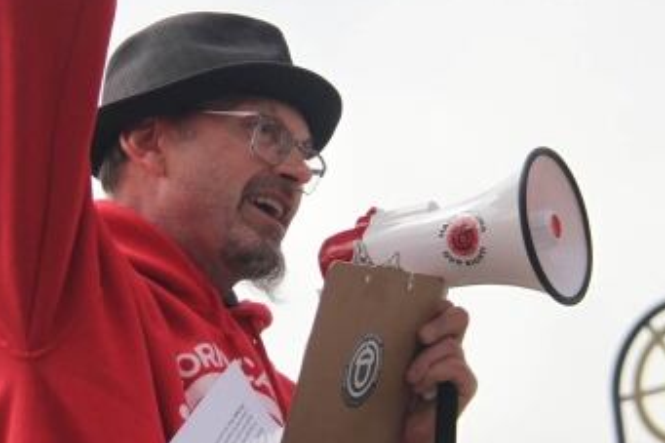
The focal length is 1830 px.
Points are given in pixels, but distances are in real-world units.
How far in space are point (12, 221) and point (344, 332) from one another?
1.88 ft

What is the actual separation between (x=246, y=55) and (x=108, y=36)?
97cm

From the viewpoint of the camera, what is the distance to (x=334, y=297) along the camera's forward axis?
2999 mm

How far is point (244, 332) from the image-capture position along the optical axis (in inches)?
148

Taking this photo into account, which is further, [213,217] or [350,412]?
[213,217]

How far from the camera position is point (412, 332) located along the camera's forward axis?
3237 millimetres

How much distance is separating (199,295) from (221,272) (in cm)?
21

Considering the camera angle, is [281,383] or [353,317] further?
[281,383]

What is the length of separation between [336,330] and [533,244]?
635 mm

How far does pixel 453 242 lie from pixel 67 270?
82cm

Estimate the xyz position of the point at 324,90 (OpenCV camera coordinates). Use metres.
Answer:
(-0.02, -0.28, 3.97)

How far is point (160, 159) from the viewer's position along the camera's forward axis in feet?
12.8

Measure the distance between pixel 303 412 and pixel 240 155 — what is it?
0.96m

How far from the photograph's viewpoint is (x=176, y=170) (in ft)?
12.6

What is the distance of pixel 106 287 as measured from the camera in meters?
3.21

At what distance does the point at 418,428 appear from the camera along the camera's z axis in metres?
3.42

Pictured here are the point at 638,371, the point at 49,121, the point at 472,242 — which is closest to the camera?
the point at 49,121

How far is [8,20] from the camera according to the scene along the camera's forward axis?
113 inches

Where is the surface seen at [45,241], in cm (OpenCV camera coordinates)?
(-47, 3, 298)

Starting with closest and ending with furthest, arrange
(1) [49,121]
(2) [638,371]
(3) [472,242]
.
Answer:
(1) [49,121], (3) [472,242], (2) [638,371]

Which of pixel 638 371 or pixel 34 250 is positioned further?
pixel 638 371

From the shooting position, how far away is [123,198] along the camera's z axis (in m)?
3.94

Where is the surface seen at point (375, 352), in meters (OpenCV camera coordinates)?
(0.07, 0.22, 3.14)
